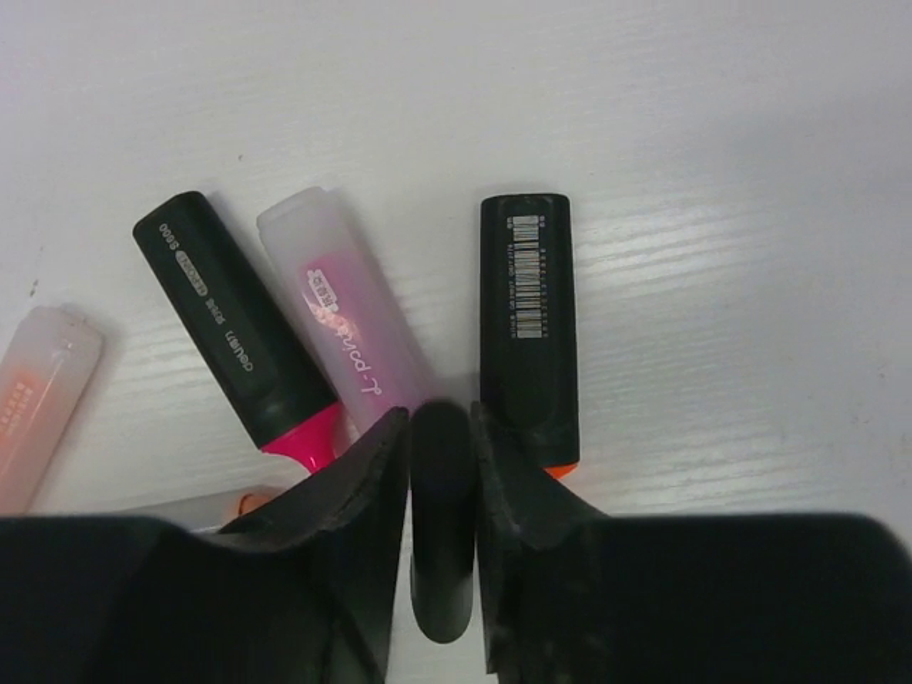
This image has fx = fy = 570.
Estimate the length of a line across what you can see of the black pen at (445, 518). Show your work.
Real size ≈ 6.4 cm
Opposite edges: (445, 401), (445, 643)
Apparent size = 643 − 401 = 242 px
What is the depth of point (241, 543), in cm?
6.1
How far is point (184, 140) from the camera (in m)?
0.164
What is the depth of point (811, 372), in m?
0.160
